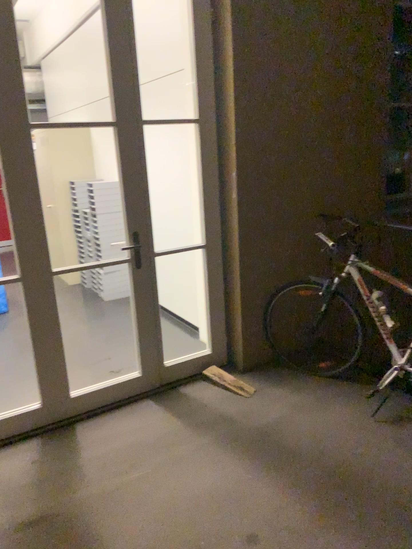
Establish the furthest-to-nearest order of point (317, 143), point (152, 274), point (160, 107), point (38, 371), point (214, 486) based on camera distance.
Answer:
point (160, 107), point (317, 143), point (152, 274), point (38, 371), point (214, 486)

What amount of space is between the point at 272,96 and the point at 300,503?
2304 millimetres

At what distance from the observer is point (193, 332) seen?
3625 mm

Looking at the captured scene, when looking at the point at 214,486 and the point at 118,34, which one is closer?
the point at 214,486

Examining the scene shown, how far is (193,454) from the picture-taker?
2.37 meters

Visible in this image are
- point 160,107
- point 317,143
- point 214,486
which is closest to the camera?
point 214,486

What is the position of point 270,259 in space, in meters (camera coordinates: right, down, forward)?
(0.45, -0.06, 3.16)

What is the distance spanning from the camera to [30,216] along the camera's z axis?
2416mm

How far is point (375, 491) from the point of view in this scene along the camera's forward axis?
2049 mm

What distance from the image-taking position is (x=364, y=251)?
352 cm

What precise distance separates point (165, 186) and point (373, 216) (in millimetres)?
1741

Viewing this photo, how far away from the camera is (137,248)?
9.18 ft

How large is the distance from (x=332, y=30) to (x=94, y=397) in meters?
2.83

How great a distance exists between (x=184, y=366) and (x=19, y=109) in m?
1.87

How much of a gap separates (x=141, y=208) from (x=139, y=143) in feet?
1.23

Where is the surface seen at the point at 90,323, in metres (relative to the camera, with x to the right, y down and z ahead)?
(-1.05, 0.51, 4.19)

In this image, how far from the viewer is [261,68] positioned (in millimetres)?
2791

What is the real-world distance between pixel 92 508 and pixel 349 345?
2.18m

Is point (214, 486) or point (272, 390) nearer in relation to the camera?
point (214, 486)

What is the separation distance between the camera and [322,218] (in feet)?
10.9

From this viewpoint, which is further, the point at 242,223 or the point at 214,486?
the point at 242,223

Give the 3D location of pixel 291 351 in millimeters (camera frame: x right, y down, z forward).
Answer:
(631, 606, 3332)

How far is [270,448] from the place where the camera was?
2375 mm
